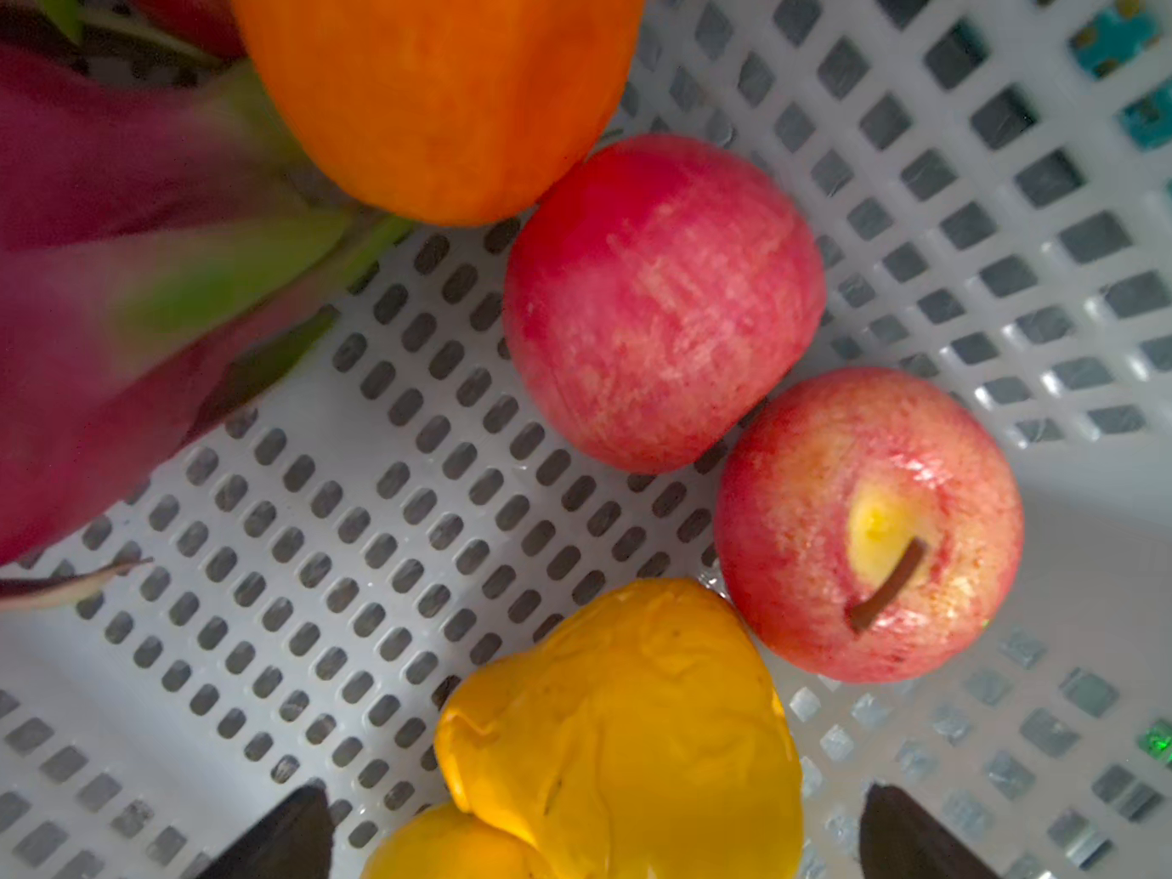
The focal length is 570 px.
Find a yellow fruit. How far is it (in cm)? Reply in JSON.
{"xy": [614, 741], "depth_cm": 9.4}
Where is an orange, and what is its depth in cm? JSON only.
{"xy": [444, 104], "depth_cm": 7.4}
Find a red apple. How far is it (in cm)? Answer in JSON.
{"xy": [869, 529], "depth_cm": 10.1}
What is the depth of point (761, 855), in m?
0.095
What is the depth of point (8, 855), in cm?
13.3
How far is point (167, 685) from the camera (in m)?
0.159
